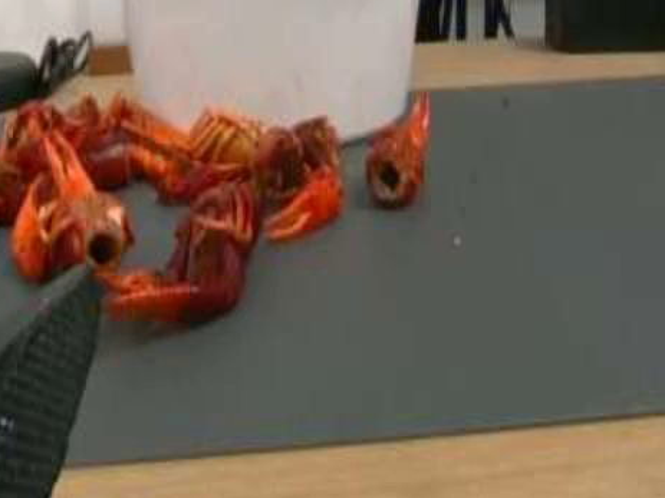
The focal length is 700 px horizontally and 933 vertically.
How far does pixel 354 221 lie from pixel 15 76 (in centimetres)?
40.6

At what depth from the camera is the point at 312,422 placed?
0.204 meters

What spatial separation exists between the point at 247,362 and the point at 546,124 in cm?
30.3

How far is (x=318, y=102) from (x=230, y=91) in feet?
0.170

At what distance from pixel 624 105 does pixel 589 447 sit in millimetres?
354

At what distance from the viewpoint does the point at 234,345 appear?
0.798ft

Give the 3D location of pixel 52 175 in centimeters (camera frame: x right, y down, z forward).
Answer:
(-13.2, -2.6, 32.9)

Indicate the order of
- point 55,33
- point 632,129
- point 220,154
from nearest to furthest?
point 220,154
point 632,129
point 55,33

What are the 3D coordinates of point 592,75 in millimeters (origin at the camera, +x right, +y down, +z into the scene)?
(219, -110, 591)

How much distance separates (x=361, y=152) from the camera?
42.6 centimetres

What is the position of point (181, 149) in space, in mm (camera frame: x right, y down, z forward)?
(-83, -41, 387)

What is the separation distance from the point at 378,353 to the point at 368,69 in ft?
0.727

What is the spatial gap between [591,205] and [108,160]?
0.825 feet

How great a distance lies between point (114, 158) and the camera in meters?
0.384

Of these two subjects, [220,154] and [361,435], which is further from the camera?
[220,154]

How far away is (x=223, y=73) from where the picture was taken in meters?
0.406

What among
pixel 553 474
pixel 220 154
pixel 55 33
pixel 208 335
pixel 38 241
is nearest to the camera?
pixel 553 474

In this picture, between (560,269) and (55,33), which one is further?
(55,33)

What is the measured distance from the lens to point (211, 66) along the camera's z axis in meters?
0.406

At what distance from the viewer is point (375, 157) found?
34.1cm

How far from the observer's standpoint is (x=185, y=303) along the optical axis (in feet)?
0.810

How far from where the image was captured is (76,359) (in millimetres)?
114
